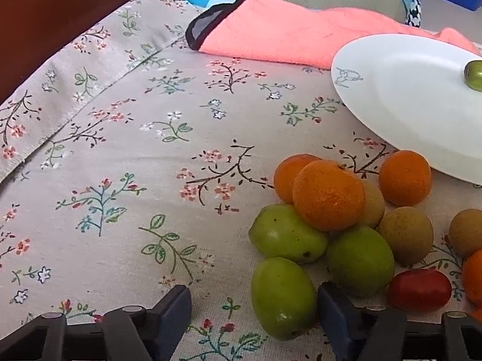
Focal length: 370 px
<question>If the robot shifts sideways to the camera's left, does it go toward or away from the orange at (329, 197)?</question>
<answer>Away from</answer>
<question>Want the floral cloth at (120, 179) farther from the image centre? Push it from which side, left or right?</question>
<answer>Right</answer>
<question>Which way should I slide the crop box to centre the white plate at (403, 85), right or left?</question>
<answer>Right</answer>
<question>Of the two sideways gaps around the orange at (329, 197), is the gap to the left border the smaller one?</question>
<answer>No</answer>
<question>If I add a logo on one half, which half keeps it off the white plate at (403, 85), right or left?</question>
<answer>Left</answer>
